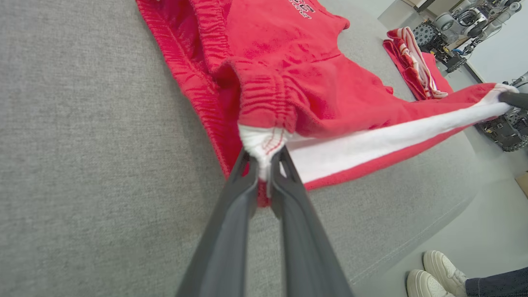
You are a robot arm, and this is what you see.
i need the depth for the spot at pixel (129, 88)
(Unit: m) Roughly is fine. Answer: 0.14 m
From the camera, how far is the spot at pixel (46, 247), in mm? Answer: 98 mm
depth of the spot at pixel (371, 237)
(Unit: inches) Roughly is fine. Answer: 9 in
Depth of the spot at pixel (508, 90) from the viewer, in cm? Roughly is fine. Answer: 22 cm
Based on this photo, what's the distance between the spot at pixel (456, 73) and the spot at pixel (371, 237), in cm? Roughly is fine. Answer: 332 cm
